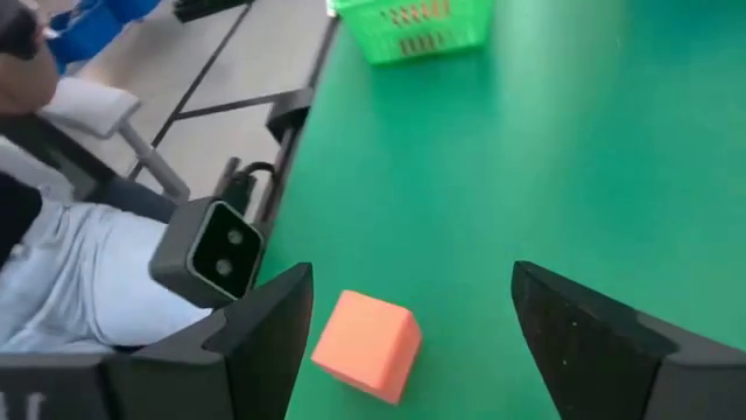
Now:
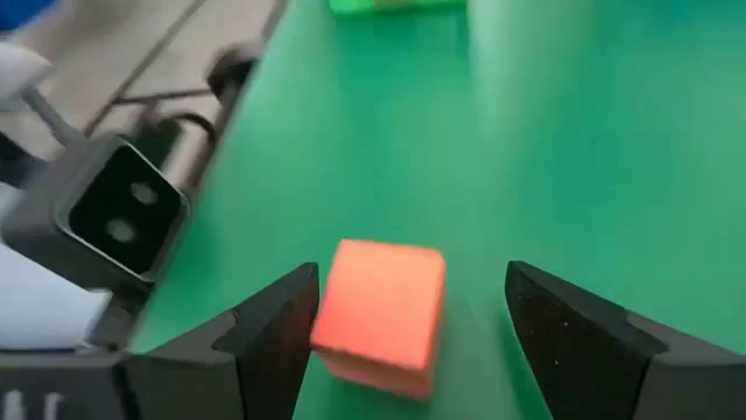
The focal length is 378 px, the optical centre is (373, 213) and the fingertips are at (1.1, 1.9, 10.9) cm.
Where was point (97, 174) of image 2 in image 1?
[205, 229]
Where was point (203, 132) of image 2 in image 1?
[268, 176]
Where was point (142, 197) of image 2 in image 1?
[234, 240]
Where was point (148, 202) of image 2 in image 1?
[237, 242]
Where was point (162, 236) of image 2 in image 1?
[248, 266]
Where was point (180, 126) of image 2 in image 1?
[253, 177]
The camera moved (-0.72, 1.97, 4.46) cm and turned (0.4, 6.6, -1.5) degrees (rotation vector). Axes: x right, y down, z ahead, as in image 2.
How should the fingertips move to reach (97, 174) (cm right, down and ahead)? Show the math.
Same point in image 1: (205, 229)
Lens distortion: small
With the camera's turn undone = (205, 229) rotated by (-0.4, -6.6, 1.5) degrees = (149, 227)
Disparity in y = 227 - 174 = 53 px
Pixels from centre = 227 - 213 = 14 px
Depth = (focal length * move down - pixels from centre * move ahead) / disparity = (378 * 1.97 - 14 * 4.46) / 53 = (744.66 - 62.44) / 53 = 682.22 / 53 = 12.9 cm
Right of the camera ≈ -9.6 cm
Down from the camera ≈ -1.3 cm
From the fingertips = (right, down, depth) - fingertips = (-9.6, -1.3, 12.9) - (1.1, 1.9, 10.9) = (-10.7, -3.2, 2.0) cm
Between the fingers? no
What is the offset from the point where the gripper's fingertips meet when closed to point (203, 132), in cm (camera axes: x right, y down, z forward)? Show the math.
Same point in image 1: (268, 176)
Lens distortion: small
With the camera's turn undone = (268, 176) rotated by (-0.4, -6.6, 1.5) degrees = (220, 174)
Disparity in y = 174 - 132 = 42 px
Pixels from centre = 174 - 213 = -39 px
Depth = (focal length * move down - pixels from centre * move ahead) / disparity = (378 * 1.97 - (-39) * 4.46) / 42 = (744.66 - (-173.94)) / 42 = 918.6 / 42 = 21.9 cm
Right of the camera = (x - centre x) * depth / focal length = (203 - 373) * 21.9 / 378 = -9.8 cm
Down from the camera = (y - centre y) * depth / focal length = (132 - 213) * 21.9 / 378 = -4.7 cm
From the fingertips = (right, down, depth) - fingertips = (-9.8, -4.7, 21.9) - (1.1, 1.9, 10.9) = (-10.9, -6.6, 11.0) cm
Between the fingers? no
